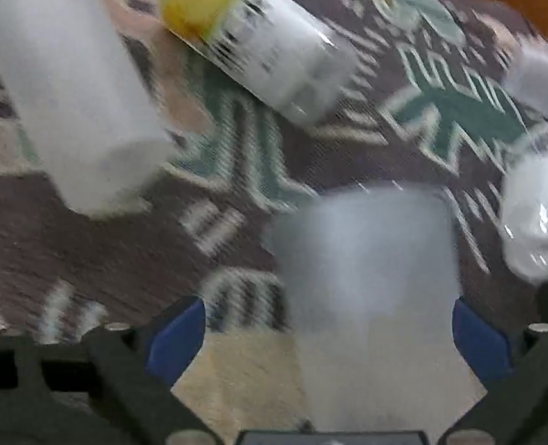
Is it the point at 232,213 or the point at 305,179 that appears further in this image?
the point at 305,179

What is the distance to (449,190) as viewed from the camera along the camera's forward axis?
31.0 cm

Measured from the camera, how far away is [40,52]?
0.183 metres

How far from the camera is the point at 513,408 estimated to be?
0.214 feet

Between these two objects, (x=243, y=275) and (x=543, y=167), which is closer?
(x=243, y=275)

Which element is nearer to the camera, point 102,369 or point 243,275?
point 102,369

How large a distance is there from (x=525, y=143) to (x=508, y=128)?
94 mm

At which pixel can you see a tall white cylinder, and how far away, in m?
(59, 56), 0.183 m

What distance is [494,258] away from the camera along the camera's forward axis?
28.9 centimetres

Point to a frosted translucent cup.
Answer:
(368, 273)

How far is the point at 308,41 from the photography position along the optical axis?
251 millimetres

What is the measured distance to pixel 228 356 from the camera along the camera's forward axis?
0.199 metres

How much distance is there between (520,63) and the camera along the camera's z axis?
39.6 centimetres

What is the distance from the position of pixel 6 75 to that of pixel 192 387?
0.554 feet

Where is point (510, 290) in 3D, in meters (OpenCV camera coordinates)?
(0.150, 0.046, 0.277)

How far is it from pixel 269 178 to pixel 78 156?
0.113 m

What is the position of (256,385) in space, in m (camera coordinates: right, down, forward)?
(-0.008, 0.070, 0.197)

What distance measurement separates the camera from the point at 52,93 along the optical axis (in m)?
0.182

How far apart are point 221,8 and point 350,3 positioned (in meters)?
0.201

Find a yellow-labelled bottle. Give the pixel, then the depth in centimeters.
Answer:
(258, 37), 25.1 centimeters
